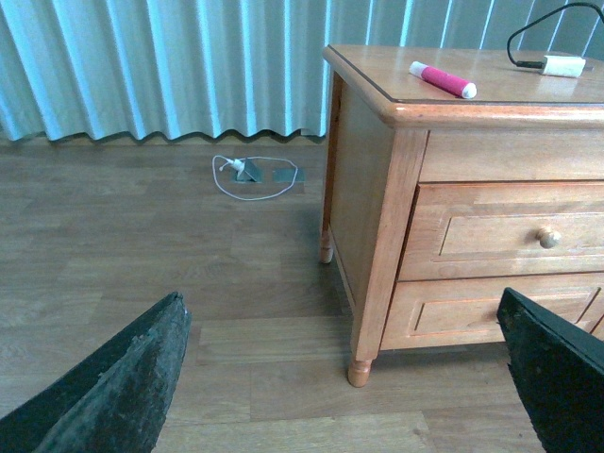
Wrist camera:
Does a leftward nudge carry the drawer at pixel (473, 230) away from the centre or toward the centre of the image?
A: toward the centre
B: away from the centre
A
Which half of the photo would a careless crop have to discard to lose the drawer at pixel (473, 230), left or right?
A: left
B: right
B
